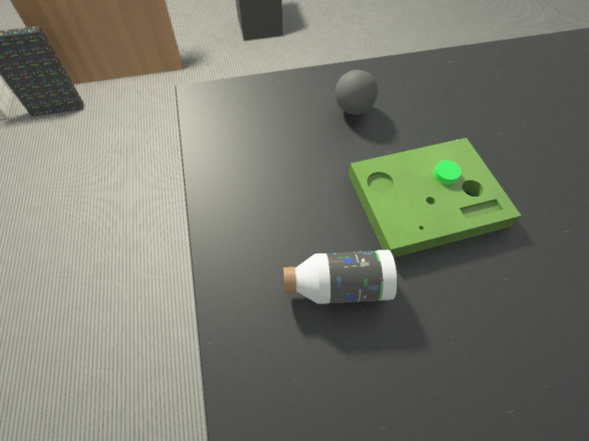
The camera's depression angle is 58°.
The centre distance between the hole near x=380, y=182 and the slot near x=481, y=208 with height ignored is 5.2 in.
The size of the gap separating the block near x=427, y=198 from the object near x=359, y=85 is 3.7 in.
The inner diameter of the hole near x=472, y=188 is 1.1 in.
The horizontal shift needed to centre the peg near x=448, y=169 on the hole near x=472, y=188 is 1.5 in.
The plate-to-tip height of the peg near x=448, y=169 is 0.4 in.
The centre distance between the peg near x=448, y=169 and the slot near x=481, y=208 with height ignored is 2.6 in.
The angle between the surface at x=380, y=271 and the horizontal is 16°.
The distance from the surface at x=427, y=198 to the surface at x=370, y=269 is 6.2 in.
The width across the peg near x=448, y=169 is 1.3 in.
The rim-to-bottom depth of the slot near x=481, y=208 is 0.2 in.
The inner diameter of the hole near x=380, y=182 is 1.4 in.
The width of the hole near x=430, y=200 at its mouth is 0.5 in.
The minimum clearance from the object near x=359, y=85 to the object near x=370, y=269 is 9.8 in.
